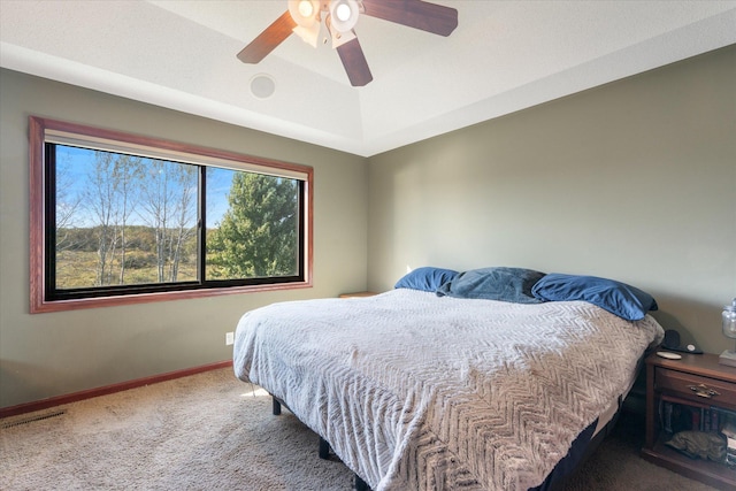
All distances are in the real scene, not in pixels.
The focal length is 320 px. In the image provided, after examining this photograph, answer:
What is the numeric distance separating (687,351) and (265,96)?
3.49 m

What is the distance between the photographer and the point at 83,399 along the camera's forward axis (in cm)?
237

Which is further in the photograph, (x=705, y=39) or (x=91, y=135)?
(x=91, y=135)

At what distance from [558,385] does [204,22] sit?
2942mm

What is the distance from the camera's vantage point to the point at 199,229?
304 centimetres

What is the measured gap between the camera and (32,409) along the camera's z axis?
7.23 ft

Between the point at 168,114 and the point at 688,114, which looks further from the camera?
the point at 168,114

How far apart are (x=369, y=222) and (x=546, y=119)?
2.29 metres

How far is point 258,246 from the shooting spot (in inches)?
136

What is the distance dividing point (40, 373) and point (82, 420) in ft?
1.67

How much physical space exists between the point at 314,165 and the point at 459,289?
2.21 meters

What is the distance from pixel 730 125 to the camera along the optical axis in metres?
1.89

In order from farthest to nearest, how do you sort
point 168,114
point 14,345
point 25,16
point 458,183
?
point 458,183, point 168,114, point 14,345, point 25,16

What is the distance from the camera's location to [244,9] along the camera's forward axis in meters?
2.09

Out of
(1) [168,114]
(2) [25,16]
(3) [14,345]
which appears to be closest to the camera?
(2) [25,16]

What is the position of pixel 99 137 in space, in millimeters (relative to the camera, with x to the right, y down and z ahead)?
(-2059, -829, 2443)

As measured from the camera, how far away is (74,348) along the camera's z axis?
2369mm

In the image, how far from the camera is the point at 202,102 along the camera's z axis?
8.54 ft

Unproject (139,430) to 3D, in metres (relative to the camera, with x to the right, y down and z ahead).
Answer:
(-1.44, 1.16, 2.00)

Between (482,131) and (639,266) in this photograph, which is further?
(482,131)

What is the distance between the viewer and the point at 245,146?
10.5ft

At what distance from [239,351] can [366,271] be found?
2.42 m

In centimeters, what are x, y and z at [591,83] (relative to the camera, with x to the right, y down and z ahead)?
(161, -116, 229)
